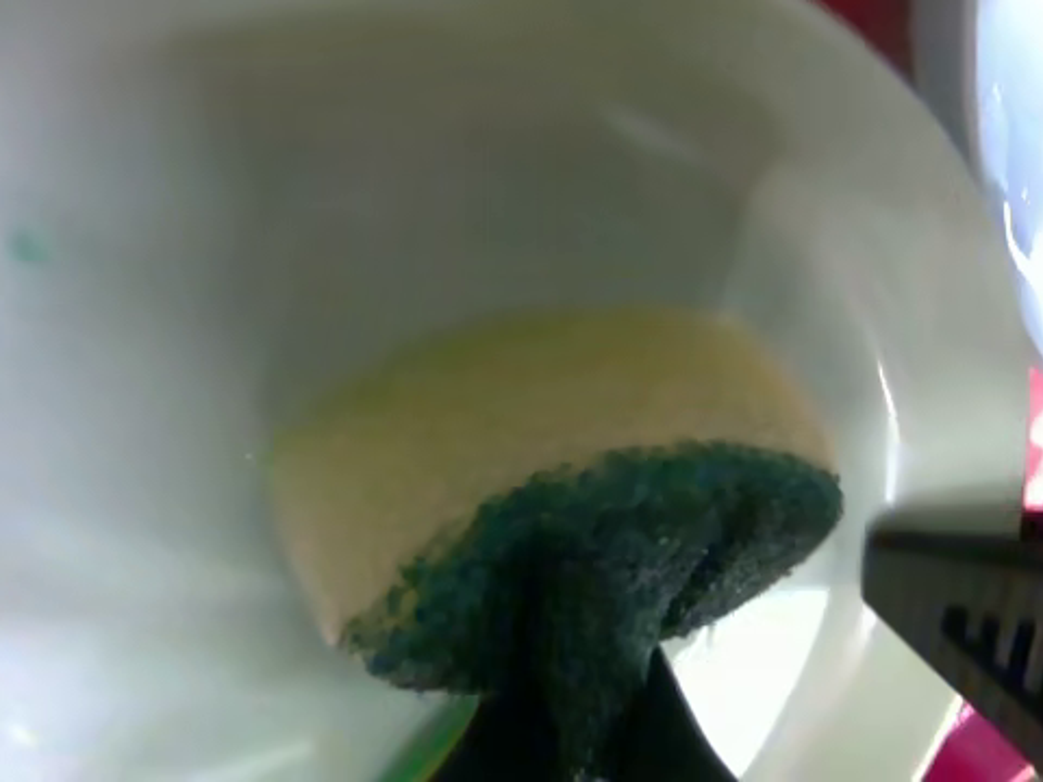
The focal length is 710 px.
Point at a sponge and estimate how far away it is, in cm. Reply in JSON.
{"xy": [555, 489], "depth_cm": 7.5}
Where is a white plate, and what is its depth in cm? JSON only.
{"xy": [227, 187], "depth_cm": 6.4}
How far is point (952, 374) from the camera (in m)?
0.119
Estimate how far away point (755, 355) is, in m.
0.100
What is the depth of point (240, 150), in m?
0.063
